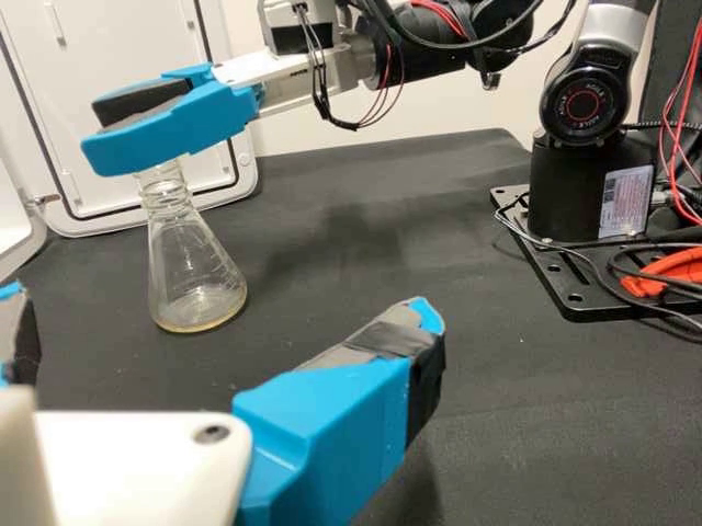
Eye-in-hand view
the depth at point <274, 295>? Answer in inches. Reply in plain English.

The depth of point <274, 295> is 16.8 inches.

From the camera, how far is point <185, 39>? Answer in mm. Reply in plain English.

Seen from the camera, point <185, 39> lies at a depth of 573 millimetres.

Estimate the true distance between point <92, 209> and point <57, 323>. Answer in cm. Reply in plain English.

The distance of point <92, 209> from point <57, 323> is about 21.5 centimetres.

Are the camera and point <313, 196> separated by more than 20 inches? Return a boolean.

true

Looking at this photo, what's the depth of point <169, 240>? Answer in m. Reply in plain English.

From the viewpoint of this photo, point <169, 240> is 0.357 metres away.

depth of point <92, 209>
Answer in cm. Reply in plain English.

In this image, the depth of point <92, 209> is roughly 60.0 centimetres.

